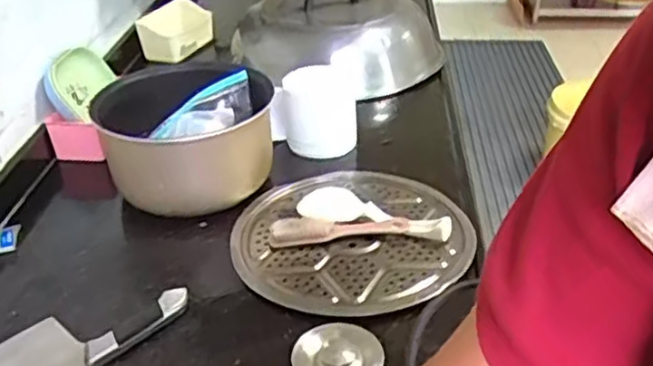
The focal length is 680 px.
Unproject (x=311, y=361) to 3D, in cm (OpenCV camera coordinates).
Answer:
(-1.4, 16.6, 63.7)

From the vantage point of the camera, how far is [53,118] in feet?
3.245

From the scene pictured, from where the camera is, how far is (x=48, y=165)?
0.995 metres

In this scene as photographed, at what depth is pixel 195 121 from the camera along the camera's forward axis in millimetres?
904

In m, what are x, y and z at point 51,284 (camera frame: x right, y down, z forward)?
(-0.311, 0.114, 0.771)

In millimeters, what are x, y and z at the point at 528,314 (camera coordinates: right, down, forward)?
(77, 50, 260)

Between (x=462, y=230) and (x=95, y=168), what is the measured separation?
21.72 inches

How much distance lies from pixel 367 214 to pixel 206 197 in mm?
200

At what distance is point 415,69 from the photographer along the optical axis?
1241 millimetres

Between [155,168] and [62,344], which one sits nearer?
[62,344]

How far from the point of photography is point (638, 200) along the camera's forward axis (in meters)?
0.220

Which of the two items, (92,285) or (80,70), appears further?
(80,70)

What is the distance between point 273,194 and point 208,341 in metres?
0.262

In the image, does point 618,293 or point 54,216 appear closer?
point 618,293

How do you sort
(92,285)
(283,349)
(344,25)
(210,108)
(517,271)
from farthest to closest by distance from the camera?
(344,25) > (210,108) > (92,285) > (283,349) > (517,271)

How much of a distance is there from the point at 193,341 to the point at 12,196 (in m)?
0.390

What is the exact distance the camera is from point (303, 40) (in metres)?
1.260

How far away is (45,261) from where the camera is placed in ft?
2.686

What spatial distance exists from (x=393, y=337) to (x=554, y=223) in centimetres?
44.8

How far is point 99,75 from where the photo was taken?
43.62 inches

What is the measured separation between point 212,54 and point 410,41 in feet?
1.521

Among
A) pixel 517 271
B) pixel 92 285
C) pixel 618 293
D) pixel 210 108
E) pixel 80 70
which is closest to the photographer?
pixel 618 293

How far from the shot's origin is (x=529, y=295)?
0.856ft
